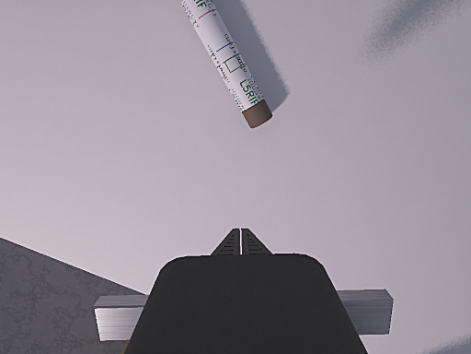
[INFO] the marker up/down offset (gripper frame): Up by 91 mm
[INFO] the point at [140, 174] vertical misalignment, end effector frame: Up by 7 mm
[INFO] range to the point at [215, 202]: 247 mm
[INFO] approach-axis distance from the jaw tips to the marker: 75 mm
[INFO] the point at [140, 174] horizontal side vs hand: Left
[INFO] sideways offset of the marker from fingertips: Left by 8 mm
